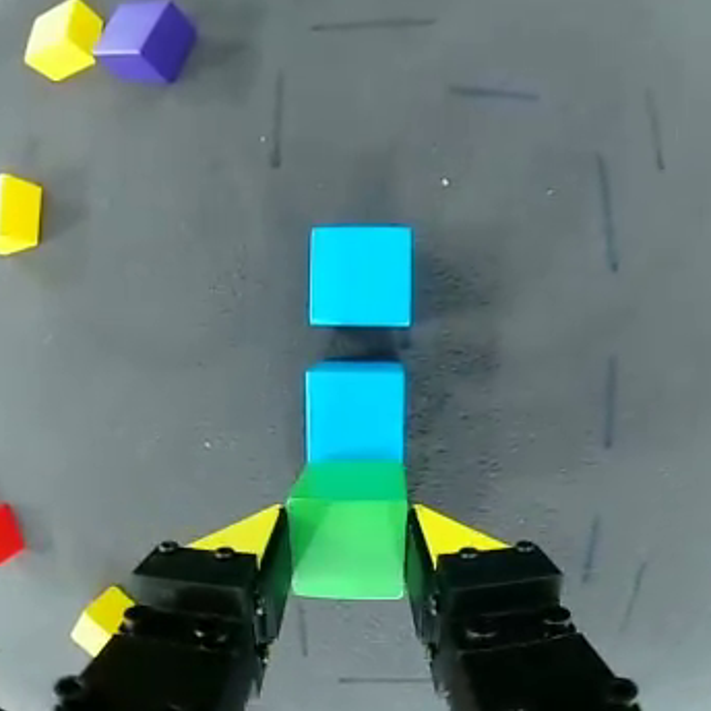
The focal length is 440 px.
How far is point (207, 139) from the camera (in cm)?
15.6
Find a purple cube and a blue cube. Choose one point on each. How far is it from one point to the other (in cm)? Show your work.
Purple cube: at (145, 46), depth ≈ 12.7 cm
Blue cube: at (360, 275), depth ≈ 12.8 cm
Gap across the image ≈ 13.3 cm
Depth gap = 12.8 - 12.7 = 0.1 cm
Distance = sqrt(gap across the image^2 + depth gap^2) = sqrt(13.3^2 + 0.1^2) = 13.3 cm
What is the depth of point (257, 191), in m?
0.156
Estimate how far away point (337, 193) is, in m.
0.154
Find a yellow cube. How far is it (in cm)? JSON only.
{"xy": [48, 48], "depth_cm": 12.9}
